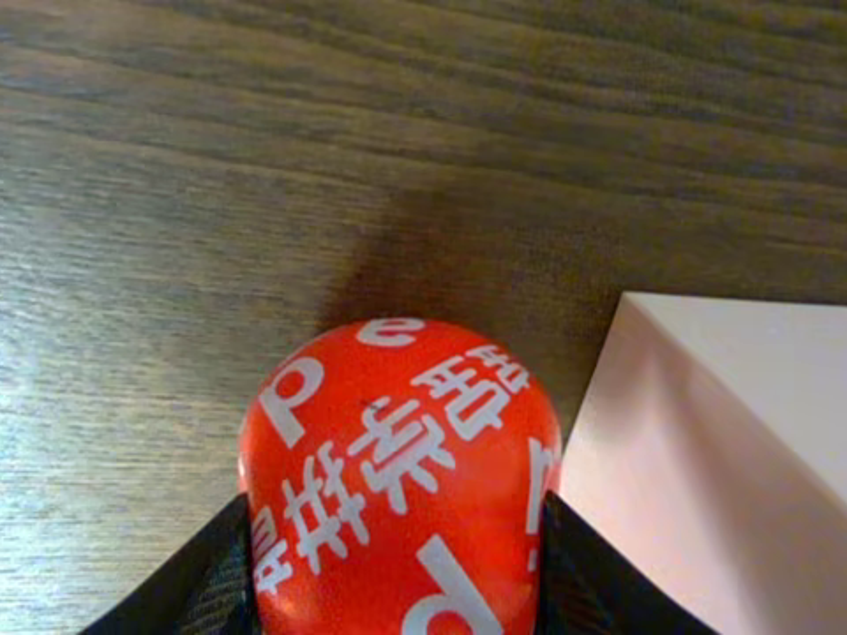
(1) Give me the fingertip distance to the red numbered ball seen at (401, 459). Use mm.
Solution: 28mm
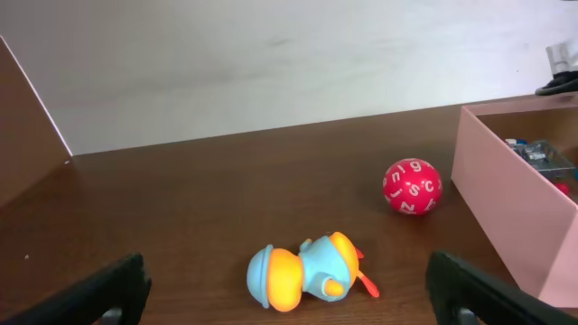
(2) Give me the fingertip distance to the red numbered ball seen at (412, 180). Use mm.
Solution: 260mm
